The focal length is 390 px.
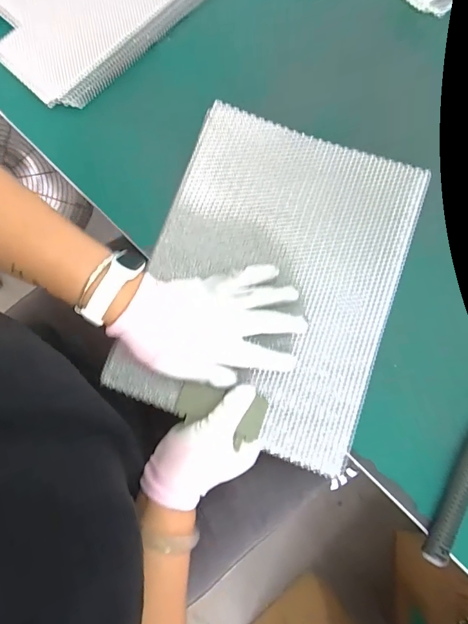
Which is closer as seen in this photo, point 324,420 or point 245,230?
point 324,420

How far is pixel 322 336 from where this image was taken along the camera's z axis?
395 millimetres

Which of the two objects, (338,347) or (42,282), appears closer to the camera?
(42,282)

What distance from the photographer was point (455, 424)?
0.40 m

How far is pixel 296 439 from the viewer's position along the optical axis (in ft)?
1.22

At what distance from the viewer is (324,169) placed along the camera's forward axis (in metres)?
0.43

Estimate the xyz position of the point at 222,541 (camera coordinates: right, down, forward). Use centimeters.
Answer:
(-1.5, 29.7, 50.1)

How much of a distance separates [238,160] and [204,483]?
33.6cm

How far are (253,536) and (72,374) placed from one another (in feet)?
1.22

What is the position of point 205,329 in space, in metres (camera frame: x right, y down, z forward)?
(-0.026, 0.016, 0.363)

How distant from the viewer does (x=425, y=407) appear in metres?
0.42

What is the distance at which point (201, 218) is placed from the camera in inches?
16.55

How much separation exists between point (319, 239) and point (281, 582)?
3.196ft

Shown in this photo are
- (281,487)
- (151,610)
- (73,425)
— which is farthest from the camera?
(281,487)

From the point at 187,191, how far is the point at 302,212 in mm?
126

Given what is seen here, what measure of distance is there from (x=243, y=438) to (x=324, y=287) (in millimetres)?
174

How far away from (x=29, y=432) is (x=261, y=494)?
362mm

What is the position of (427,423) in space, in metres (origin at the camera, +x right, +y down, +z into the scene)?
(0.207, 0.119, 0.414)

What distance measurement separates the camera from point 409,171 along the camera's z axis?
1.369 feet

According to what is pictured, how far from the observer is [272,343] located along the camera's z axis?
377mm

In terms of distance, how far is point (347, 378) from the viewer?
0.38 m

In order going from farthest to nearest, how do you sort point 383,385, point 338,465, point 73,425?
point 383,385
point 338,465
point 73,425

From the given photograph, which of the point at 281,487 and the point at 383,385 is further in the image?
the point at 281,487
